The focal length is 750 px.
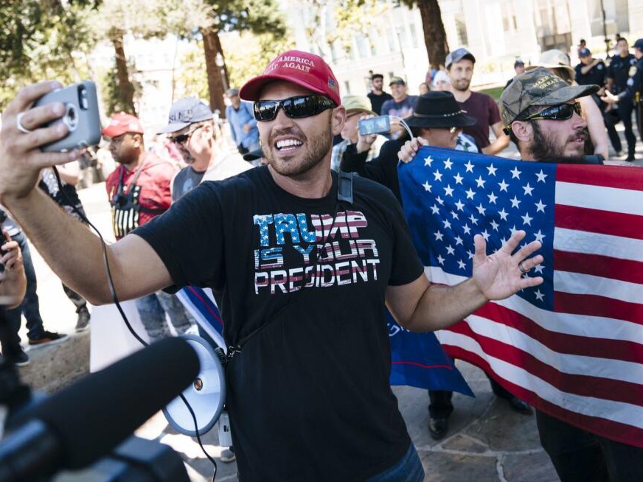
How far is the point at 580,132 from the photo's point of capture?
3585 mm

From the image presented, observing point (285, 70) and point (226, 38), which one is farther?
point (226, 38)

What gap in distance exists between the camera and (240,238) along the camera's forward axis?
8.26 ft

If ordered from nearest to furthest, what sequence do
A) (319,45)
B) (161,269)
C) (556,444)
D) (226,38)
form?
(161,269), (556,444), (319,45), (226,38)

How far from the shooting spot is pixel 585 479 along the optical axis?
11.2 feet

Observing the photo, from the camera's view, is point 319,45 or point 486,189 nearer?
point 486,189

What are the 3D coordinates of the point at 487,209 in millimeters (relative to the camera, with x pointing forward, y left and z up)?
(3860, -855, 162)

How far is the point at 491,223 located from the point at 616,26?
58.5 m

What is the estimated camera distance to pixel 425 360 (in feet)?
15.2

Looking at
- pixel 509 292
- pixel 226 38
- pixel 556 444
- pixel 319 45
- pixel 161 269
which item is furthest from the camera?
pixel 226 38

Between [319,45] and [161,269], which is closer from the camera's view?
[161,269]

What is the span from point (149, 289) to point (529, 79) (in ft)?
7.08

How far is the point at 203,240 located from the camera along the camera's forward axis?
2.46 metres

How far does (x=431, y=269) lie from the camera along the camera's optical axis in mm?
4439

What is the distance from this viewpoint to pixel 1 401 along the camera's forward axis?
1.09 m

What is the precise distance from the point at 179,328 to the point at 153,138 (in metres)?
5.11

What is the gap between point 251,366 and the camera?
8.11 feet

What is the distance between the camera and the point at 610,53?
3568cm

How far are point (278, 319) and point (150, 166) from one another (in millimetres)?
3872

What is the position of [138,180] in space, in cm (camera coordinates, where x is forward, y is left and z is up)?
(596, 143, 48)

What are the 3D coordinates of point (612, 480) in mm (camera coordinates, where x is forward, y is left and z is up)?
(3163, -1238, -1019)

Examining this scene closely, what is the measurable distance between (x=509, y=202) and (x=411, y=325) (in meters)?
1.09

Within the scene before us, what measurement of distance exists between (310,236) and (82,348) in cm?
523
